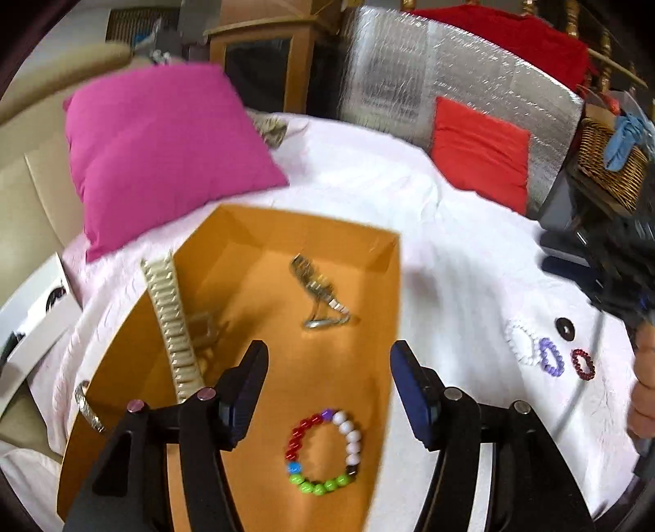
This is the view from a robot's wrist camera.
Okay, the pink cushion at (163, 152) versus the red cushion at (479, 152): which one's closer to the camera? The pink cushion.
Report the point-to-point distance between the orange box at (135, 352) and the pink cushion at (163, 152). About 288mm.
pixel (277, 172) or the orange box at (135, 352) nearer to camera The orange box at (135, 352).
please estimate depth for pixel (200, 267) About 238mm.
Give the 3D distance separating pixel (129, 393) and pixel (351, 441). About 183mm.
